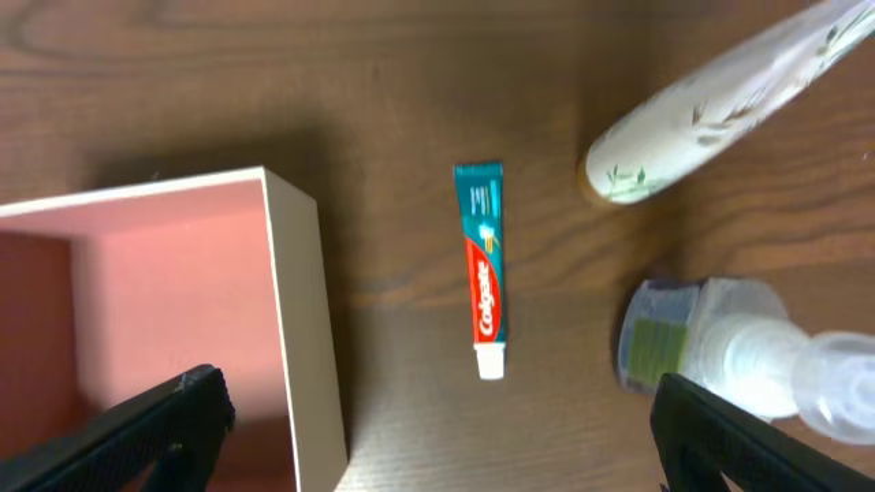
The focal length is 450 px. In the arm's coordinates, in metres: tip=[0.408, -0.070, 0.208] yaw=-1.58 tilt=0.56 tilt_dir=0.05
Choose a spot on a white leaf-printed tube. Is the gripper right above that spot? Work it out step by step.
White leaf-printed tube: at (711, 101)
Spot straight below the gripper: (445, 335)
Error right in the image ~ 0.096 m
Error up in the image ~ 0.094 m
Image right, in the arm's axes = (cos(yaw), sin(yaw)) = (cos(-1.58), sin(-1.58)) = (-0.009, -1.000)
Image up, in the arm's axes = (-sin(yaw), cos(yaw)) = (1.000, -0.009)
Move = error right * image right + error up * image up = 0.096 * (-0.009, -1.000) + 0.094 * (1.000, -0.009) = (0.093, -0.097) m
New position = tip + move = (0.408, -0.070) + (0.093, -0.097) = (0.501, -0.167) m
Distance to move = sqrt(0.093**2 + (-0.097)**2) = 0.134 m
Lined up (within 0.02 m)? 0.134 >= 0.02, so no
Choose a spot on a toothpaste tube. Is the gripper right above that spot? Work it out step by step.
Toothpaste tube: at (484, 267)
Spot straight below the gripper: (445, 335)
Error right in the image ~ 0.026 m
Error up in the image ~ 0.046 m
Image right, in the arm's axes = (cos(yaw), sin(yaw)) = (cos(-1.58), sin(-1.58)) = (-0.009, -1.000)
Image up, in the arm's axes = (-sin(yaw), cos(yaw)) = (1.000, -0.009)
Move = error right * image right + error up * image up = 0.026 * (-0.009, -1.000) + 0.046 * (1.000, -0.009) = (0.046, -0.026) m
New position = tip + move = (0.408, -0.070) + (0.046, -0.026) = (0.454, -0.096) m
Distance to move = sqrt(0.046**2 + (-0.026)**2) = 0.053 m
Lined up (within 0.02 m)? 0.053 >= 0.02, so no
